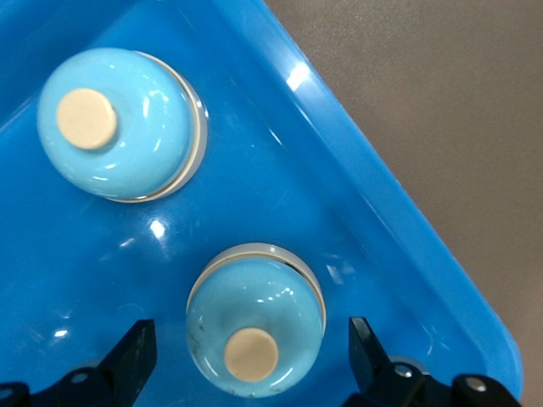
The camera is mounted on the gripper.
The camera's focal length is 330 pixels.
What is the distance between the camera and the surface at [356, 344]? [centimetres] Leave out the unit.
13.2
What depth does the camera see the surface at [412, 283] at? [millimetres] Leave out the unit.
139
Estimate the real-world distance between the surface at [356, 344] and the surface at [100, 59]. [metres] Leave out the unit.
0.146
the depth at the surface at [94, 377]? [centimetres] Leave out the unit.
10.4
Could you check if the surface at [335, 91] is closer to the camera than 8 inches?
Yep
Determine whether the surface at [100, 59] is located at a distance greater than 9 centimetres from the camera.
Yep
